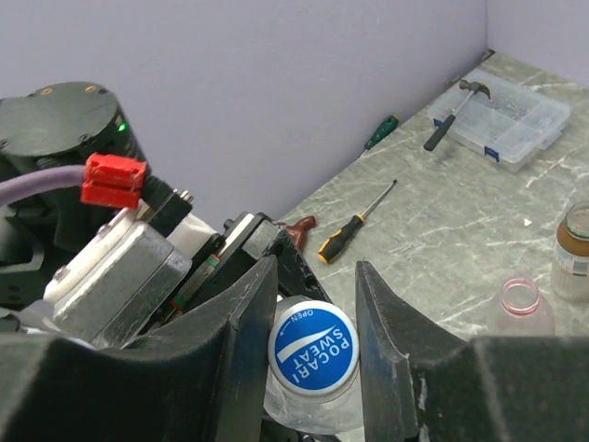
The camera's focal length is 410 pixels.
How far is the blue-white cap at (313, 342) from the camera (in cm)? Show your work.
Physical size ≈ 2.9 cm
Opposite edges: (313, 300), (313, 399)
Apparent size = 399 - 300 = 99 px
Depth = focal length · physical size / apparent size = 410 · 2.9 / 99 = 12.0 cm
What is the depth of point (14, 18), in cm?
45.1
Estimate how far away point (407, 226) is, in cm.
67.9
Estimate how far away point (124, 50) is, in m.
0.52
